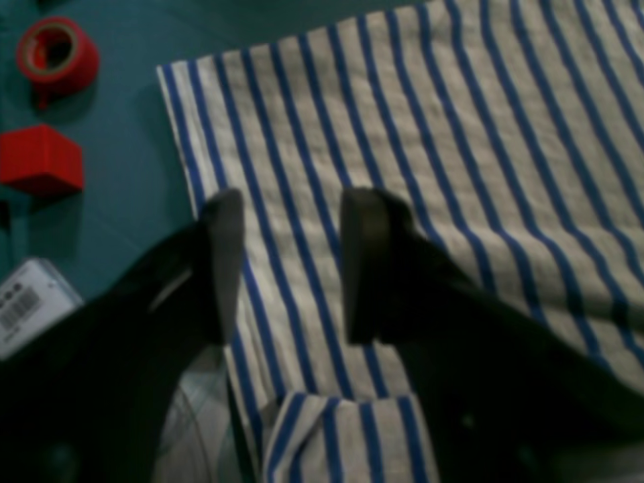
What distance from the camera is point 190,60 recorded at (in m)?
0.234

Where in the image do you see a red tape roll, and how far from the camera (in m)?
(56, 55), 0.245 m

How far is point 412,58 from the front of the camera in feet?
0.735

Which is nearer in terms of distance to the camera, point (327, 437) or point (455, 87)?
point (327, 437)

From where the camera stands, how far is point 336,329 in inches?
7.72

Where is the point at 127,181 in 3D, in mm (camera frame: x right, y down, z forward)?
(-123, -38, 225)

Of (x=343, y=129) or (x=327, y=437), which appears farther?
(x=343, y=129)

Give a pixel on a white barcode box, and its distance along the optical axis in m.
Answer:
(23, 309), 0.192 m

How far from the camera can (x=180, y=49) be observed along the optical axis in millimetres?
240

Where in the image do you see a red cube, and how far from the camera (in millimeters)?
[39,159], 198 millimeters

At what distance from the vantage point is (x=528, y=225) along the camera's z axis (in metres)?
0.200

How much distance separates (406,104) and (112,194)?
189 mm

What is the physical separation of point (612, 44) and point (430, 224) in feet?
0.496

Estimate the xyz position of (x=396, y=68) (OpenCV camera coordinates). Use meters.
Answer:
(0.044, -0.104, 0.224)

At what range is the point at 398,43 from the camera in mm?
226

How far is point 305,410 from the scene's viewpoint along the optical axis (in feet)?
0.597

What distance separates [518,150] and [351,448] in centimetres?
18.2

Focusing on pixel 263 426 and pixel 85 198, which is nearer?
pixel 263 426

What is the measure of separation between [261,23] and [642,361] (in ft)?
0.937

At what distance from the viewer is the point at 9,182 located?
0.199 meters
